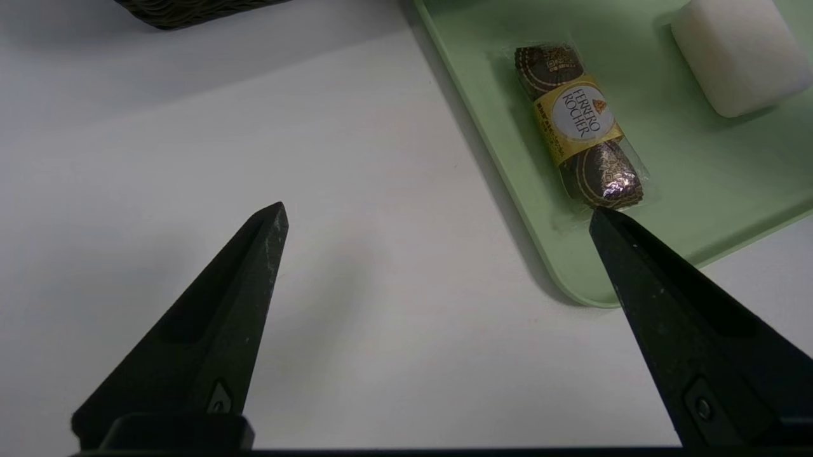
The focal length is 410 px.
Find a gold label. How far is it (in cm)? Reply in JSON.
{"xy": [574, 115], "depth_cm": 24.1}
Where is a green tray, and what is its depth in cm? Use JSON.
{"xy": [729, 165], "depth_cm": 28.0}
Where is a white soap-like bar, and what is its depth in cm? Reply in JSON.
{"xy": [744, 54], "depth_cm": 26.9}
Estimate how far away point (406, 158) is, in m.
0.259
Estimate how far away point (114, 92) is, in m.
0.251
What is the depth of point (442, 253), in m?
0.246
